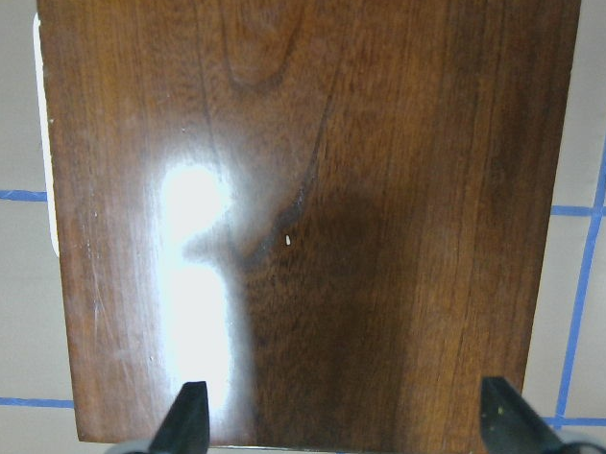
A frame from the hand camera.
Query: Can you estimate how far pixel x=440, y=418 is from pixel x=58, y=439 in cm?
Result: 45.6
Query: Of the two, pixel x=58, y=439 and pixel x=440, y=418, which is closest to the camera?
Result: pixel x=440, y=418
Query: Which would the camera see as farther away: pixel x=54, y=419 or pixel x=398, y=91?
Result: pixel x=54, y=419
Query: Relative to the camera, is pixel x=28, y=401 farther off than pixel x=460, y=439? True or false?
Result: true
Query: How far would I have to move to get from pixel x=54, y=419 to pixel x=398, y=91 in a straight line in cm?
Result: 51.8
